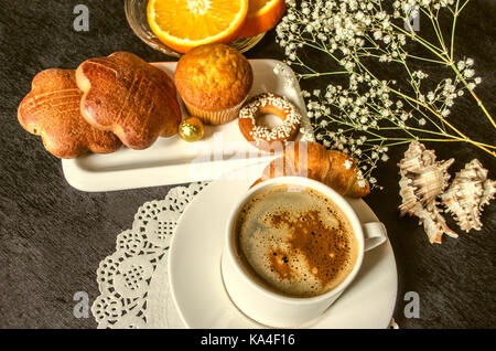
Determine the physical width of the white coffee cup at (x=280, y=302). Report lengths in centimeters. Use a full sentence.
The breadth of the white coffee cup at (x=280, y=302) is about 8.3 centimeters.
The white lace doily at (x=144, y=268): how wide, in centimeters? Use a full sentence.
The estimated width of the white lace doily at (x=144, y=268) is 20.4 centimeters.
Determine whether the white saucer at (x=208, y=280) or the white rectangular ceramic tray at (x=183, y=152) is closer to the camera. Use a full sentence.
The white saucer at (x=208, y=280) and the white rectangular ceramic tray at (x=183, y=152) differ in depth, and the closer of them is the white saucer.
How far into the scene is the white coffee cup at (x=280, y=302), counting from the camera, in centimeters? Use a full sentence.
Seen from the camera, the white coffee cup at (x=280, y=302) lies at a depth of 38.9 centimeters.
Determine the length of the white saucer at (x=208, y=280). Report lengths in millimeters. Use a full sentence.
The longest side of the white saucer at (x=208, y=280) is approximately 145 millimeters.
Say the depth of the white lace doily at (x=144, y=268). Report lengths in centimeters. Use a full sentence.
The camera is separated from the white lace doily at (x=144, y=268) by 46.5 centimeters.
